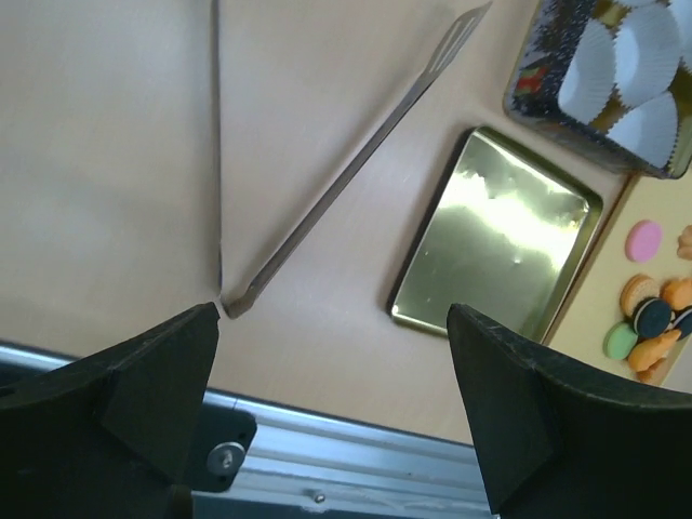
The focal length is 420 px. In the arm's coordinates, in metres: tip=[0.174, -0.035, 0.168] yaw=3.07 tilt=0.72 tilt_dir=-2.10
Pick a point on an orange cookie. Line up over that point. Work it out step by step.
Orange cookie: pixel (640, 287)
Spot straight below the gripper: (257, 233)
Offset right in the image ~ 0.397 m
Offset up in the image ~ -0.086 m
Image right, in the arm's axes = (cos(yaw), sin(yaw)) = (cos(3.07), sin(3.07)) = (-0.997, 0.072)
Image up, in the arm's axes = (-sin(yaw), cos(yaw)) = (-0.072, -0.997)
Move = offset right * image right + offset up * image up = 0.397 * (-0.997, 0.072) + (-0.086) * (-0.072, -0.997) = (-0.390, 0.114) m
Target = tip + move = (0.174, -0.035) + (-0.390, 0.114) = (-0.216, 0.079) m
Distance to move = sqrt((-0.390)**2 + 0.114**2) = 0.406 m
Lined up to begin with (within 0.02 m)? 0.406 >= 0.02, so no
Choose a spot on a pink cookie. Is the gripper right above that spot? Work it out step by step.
Pink cookie: pixel (644, 238)
Spot straight below the gripper: (257, 233)
Offset right in the image ~ 0.397 m
Offset up in the image ~ -0.034 m
Image right, in the arm's axes = (cos(yaw), sin(yaw)) = (cos(3.07), sin(3.07)) = (-0.997, 0.072)
Image up, in the arm's axes = (-sin(yaw), cos(yaw)) = (-0.072, -0.997)
Move = offset right * image right + offset up * image up = 0.397 * (-0.997, 0.072) + (-0.034) * (-0.072, -0.997) = (-0.393, 0.062) m
Target = tip + move = (0.174, -0.035) + (-0.393, 0.062) = (-0.219, 0.027) m
Distance to move = sqrt((-0.393)**2 + 0.062**2) = 0.398 m
Lined up (within 0.02 m)? 0.398 >= 0.02, so no
